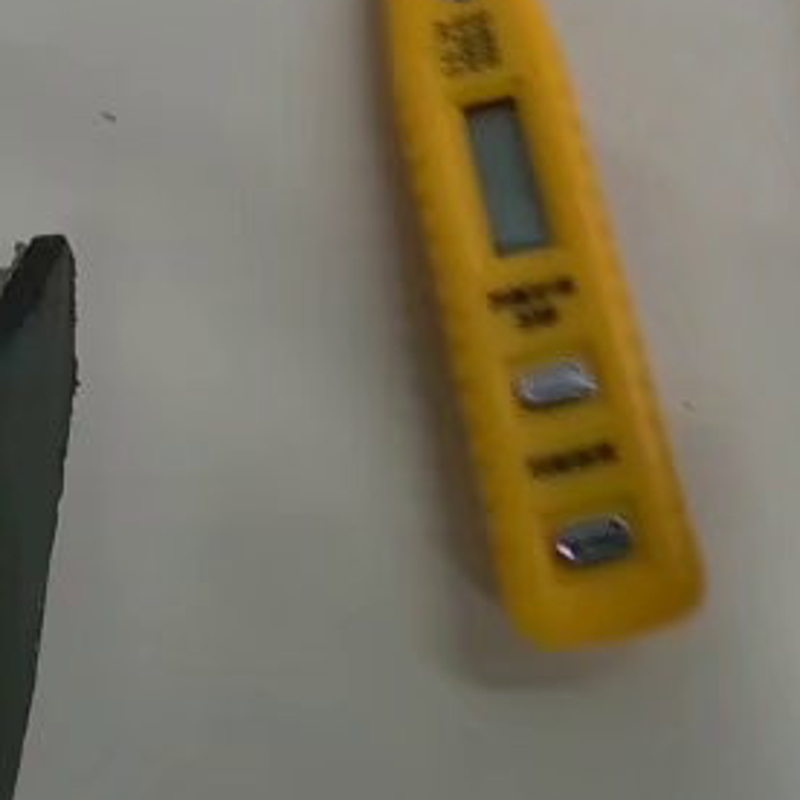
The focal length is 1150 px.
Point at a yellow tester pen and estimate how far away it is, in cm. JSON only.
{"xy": [572, 456], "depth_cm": 10.8}
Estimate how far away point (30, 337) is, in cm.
8.6
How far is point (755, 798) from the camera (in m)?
0.107
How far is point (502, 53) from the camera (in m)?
0.121
